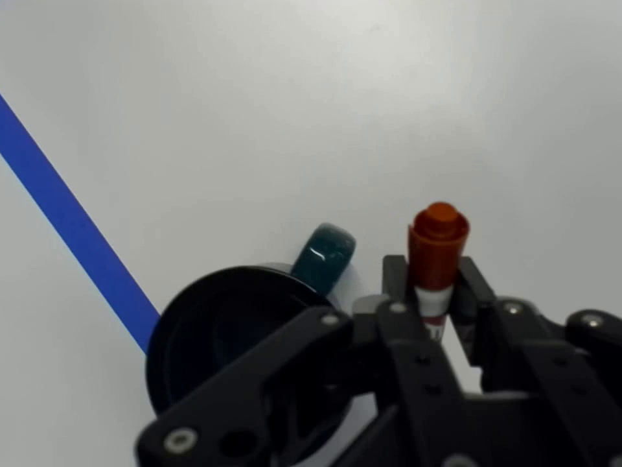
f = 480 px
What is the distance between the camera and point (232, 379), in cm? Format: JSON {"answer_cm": 9.9}
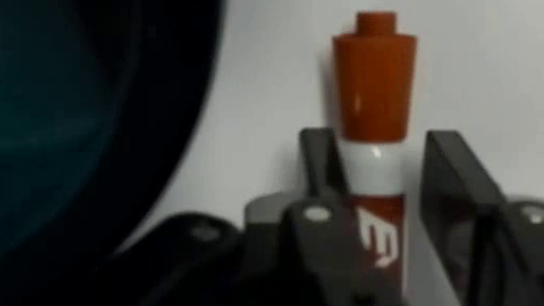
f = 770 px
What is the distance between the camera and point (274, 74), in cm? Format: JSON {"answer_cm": 17.8}
